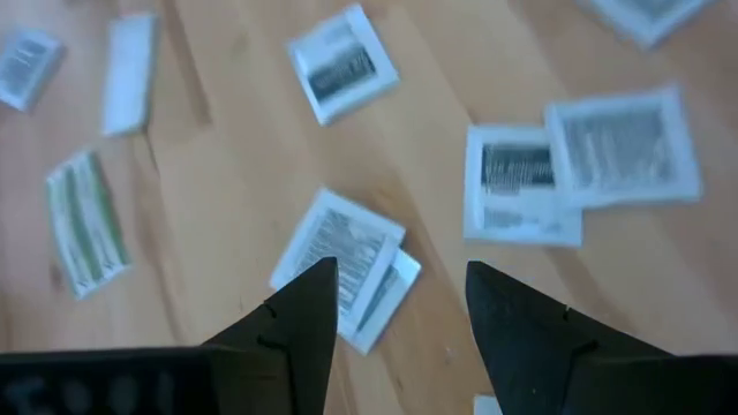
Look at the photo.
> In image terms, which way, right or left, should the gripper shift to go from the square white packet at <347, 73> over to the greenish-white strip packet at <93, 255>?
left
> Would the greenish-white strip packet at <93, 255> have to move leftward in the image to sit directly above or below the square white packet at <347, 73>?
no
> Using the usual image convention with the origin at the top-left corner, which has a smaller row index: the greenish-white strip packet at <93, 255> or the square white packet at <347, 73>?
the square white packet
